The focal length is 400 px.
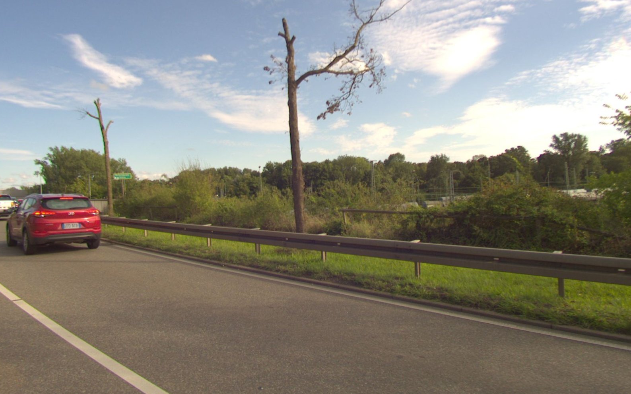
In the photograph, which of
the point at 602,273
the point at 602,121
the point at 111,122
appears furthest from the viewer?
the point at 111,122

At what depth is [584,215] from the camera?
30.1 feet

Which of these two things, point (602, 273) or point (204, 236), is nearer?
point (602, 273)

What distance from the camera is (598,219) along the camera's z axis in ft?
30.7

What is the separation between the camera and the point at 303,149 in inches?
351

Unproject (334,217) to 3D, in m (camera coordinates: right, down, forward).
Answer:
(0.63, 0.64, 13.17)

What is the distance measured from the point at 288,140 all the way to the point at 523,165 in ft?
18.9

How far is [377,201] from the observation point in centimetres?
1418

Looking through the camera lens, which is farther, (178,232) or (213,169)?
(213,169)

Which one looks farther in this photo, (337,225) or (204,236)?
(337,225)

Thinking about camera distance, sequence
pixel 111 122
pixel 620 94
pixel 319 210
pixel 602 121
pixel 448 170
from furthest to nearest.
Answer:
pixel 448 170
pixel 111 122
pixel 319 210
pixel 602 121
pixel 620 94

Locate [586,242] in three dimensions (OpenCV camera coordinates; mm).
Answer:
(5470, 885, 8331)

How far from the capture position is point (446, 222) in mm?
10257

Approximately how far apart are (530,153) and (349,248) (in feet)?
20.1

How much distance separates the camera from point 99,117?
54.0ft

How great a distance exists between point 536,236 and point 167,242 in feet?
31.5

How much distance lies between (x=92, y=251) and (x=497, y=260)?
10.9 metres

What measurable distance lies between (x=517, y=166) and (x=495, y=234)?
1.86 metres

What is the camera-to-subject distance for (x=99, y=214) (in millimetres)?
10858

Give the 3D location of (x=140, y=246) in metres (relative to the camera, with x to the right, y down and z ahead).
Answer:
(-5.32, 1.45, 11.79)

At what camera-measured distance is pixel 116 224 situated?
1396 cm

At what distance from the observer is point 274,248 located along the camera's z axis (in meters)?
9.59

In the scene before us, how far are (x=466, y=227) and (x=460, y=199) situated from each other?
0.81 meters
